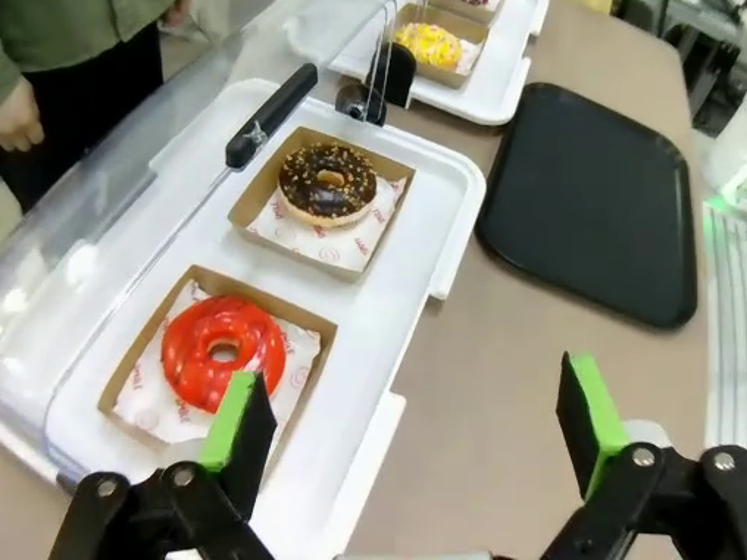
What would you say the width of the chocolate donut located at <325, 178> is (millimeters)? Reply in plain English. Probably around 91 mm.
Not the pixel distance, the real one: how far is the chocolate donut located at <325, 178> from the red-glazed donut located at <228, 321> (millimeters)? Reply in plain English. Approximately 179 mm.
Find which of the black tray located at <587, 213> and the brown box located at <253, 199> lies farther from the camera. Reply in plain English. Probably the black tray.
